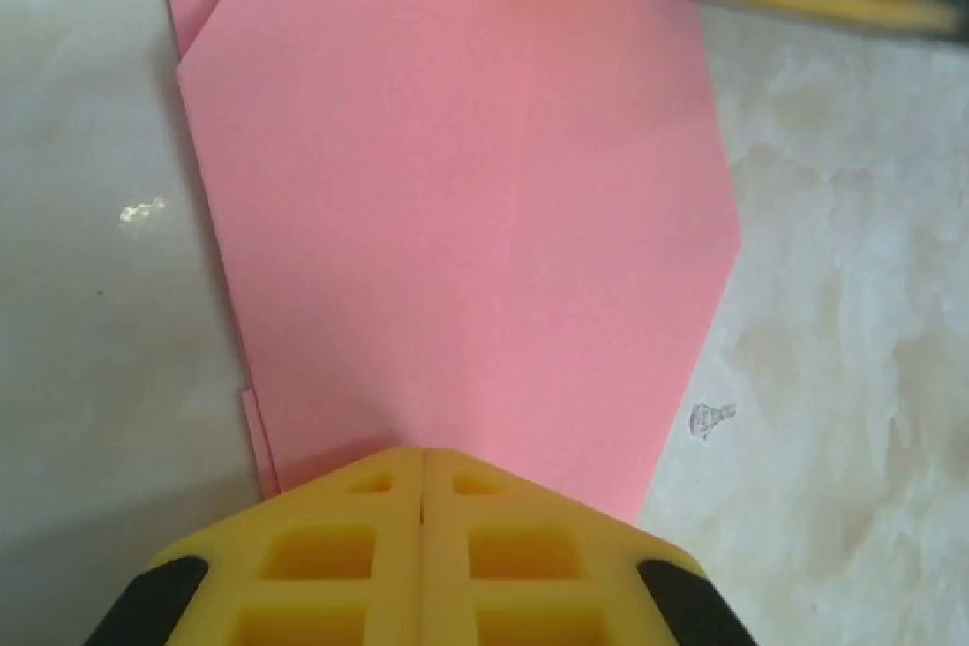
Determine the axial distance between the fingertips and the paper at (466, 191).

approx. 0.9in

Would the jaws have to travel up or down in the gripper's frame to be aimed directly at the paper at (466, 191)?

up

